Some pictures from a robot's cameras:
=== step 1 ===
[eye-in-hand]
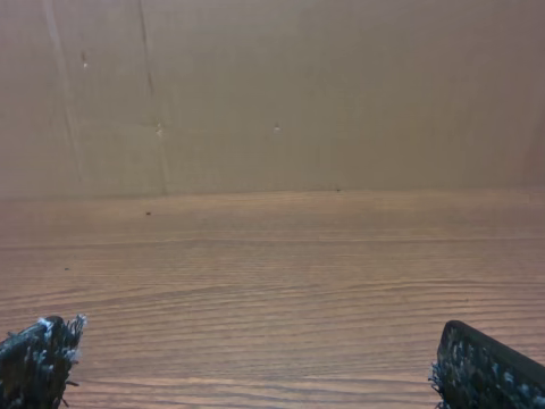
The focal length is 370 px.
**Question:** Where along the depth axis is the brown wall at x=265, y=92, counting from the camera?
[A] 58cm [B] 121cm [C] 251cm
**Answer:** [A] 58cm

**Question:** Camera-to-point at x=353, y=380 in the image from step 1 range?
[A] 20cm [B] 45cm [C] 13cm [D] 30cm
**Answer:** [D] 30cm

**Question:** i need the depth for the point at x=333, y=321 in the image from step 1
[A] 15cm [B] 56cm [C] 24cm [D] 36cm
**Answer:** [D] 36cm

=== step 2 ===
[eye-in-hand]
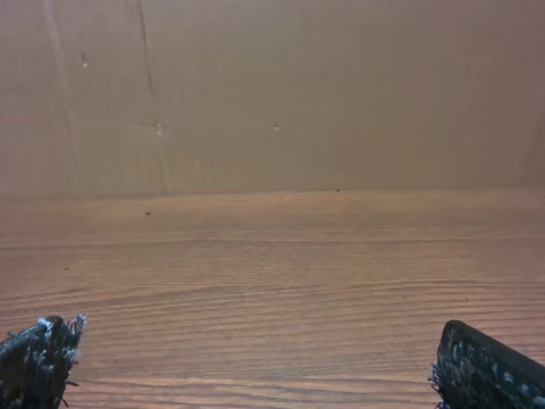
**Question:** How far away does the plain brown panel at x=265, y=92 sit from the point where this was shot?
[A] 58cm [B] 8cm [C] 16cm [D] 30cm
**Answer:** [A] 58cm

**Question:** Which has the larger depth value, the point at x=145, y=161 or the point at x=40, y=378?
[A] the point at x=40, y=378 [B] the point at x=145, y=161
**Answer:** [B] the point at x=145, y=161

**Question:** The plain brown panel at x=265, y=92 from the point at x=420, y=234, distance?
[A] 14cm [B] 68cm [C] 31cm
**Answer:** [C] 31cm

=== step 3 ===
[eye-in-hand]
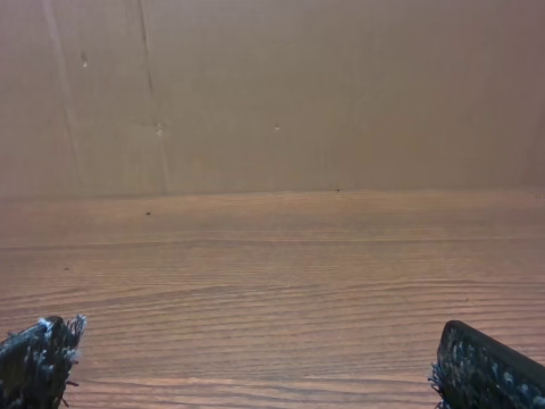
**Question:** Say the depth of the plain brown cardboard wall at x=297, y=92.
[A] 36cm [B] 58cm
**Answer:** [B] 58cm

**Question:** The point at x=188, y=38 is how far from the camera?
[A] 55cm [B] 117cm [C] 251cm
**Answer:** [A] 55cm

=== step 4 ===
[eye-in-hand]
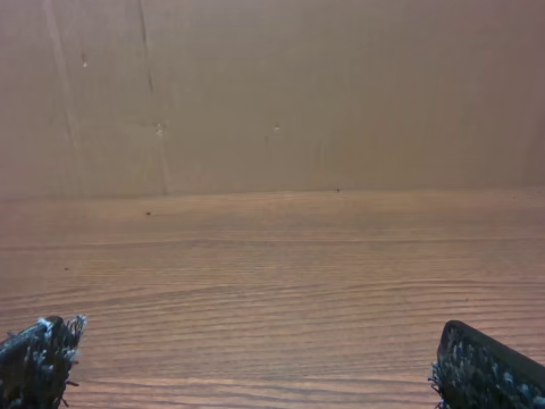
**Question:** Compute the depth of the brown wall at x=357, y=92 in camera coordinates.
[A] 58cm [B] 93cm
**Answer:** [A] 58cm

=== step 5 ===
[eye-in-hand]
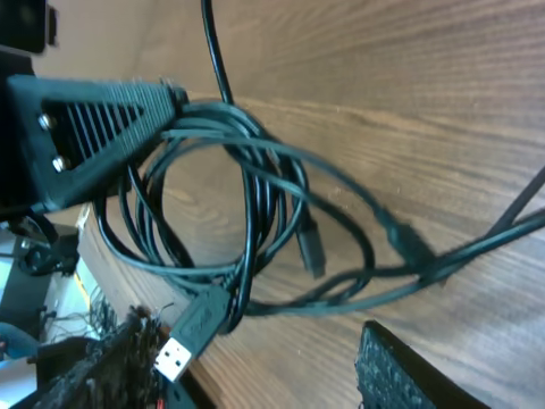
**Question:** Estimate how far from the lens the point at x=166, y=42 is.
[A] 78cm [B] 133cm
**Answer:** [A] 78cm

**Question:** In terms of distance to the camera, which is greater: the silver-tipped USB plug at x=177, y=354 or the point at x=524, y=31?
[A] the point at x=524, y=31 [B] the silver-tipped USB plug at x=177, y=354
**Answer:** [A] the point at x=524, y=31

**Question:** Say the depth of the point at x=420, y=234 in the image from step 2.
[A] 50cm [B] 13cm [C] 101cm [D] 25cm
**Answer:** [A] 50cm

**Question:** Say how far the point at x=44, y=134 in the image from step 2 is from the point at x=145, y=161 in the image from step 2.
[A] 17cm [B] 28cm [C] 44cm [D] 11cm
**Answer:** [A] 17cm

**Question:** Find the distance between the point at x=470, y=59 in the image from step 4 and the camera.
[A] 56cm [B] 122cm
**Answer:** [A] 56cm

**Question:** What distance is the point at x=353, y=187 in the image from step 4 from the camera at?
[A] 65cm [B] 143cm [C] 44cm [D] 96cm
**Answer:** [A] 65cm

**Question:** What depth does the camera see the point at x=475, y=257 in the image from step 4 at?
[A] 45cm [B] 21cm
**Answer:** [A] 45cm

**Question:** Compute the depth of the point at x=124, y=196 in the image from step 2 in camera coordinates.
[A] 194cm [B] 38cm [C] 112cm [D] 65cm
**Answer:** [D] 65cm

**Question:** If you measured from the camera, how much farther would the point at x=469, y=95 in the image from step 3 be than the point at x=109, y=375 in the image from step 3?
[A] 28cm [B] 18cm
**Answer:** [A] 28cm

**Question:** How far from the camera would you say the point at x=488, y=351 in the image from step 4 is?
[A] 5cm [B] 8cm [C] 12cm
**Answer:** [B] 8cm

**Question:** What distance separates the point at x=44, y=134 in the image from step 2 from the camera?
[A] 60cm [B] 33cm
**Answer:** [A] 60cm

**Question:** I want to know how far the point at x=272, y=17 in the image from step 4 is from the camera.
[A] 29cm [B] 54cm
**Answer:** [B] 54cm

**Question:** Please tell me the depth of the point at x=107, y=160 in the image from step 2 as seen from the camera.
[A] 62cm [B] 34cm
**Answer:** [A] 62cm

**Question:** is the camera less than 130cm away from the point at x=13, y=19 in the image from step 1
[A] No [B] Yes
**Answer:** [B] Yes

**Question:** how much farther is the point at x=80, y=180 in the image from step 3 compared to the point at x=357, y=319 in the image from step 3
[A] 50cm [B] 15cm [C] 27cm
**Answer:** [C] 27cm

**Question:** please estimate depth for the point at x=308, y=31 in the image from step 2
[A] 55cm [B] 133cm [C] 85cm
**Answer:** [A] 55cm

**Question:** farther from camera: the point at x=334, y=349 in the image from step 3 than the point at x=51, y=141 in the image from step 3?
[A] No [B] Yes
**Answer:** [A] No

